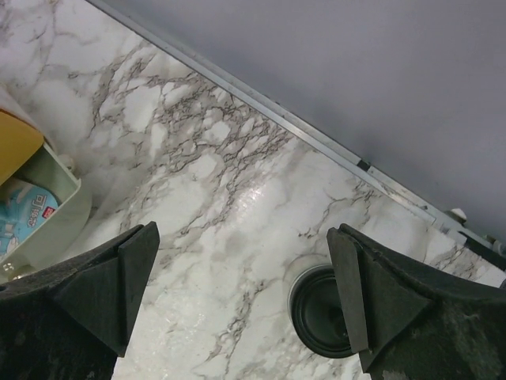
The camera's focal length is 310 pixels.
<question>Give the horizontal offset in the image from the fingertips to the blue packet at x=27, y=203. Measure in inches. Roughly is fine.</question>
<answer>9 inches left to line up with the blue packet at x=27, y=203.</answer>
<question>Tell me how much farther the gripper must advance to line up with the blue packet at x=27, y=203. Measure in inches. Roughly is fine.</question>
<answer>About 4 inches along the axis.</answer>
